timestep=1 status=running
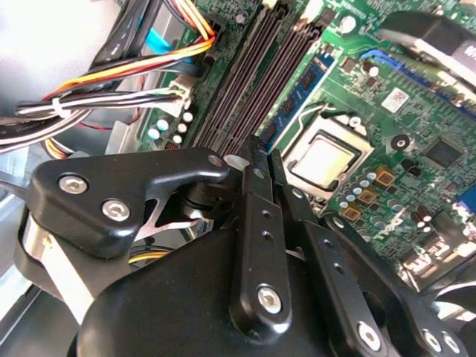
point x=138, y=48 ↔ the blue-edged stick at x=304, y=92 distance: 8.5 cm.
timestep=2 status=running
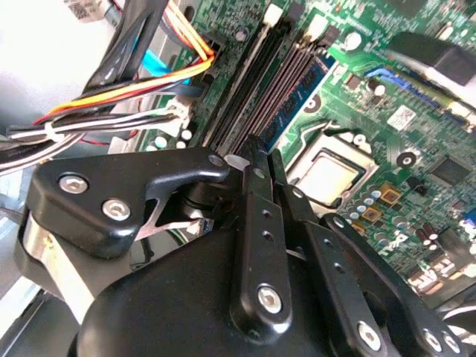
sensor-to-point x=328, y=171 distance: 19.2 cm.
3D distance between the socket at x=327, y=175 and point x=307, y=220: 8.8 cm.
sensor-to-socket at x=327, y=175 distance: 19.3 cm.
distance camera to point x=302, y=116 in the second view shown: 17.9 cm.
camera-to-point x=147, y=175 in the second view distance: 9.2 cm.
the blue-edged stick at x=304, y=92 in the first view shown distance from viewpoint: 15.5 cm.
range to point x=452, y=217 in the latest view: 21.0 cm.
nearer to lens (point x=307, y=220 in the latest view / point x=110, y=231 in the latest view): Point x=110, y=231 in the latest view.
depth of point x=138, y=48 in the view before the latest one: 13.4 cm.
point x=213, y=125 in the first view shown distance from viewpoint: 19.2 cm.
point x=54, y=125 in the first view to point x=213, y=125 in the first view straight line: 8.9 cm.
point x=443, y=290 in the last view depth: 23.5 cm.
